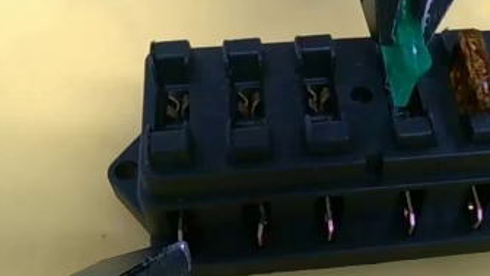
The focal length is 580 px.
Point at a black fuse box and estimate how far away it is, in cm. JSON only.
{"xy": [276, 158], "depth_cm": 12.4}
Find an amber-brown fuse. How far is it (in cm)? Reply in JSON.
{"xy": [473, 75], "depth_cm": 12.9}
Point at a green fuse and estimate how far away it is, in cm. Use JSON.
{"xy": [406, 57], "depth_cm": 11.5}
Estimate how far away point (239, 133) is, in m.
0.122
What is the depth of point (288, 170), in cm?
12.3
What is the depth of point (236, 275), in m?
0.140
